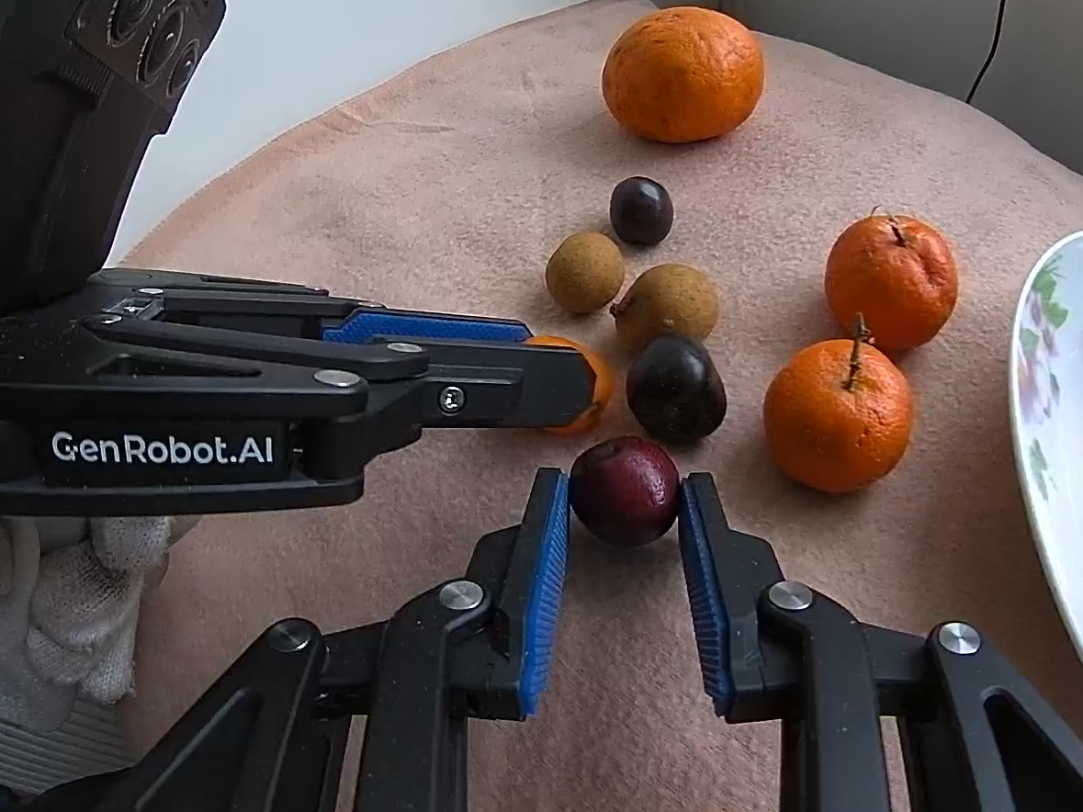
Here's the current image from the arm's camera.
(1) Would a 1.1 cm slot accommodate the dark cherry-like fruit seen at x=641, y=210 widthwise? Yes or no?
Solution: No.
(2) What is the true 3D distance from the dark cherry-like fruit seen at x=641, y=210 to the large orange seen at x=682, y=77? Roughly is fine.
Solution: 6 cm
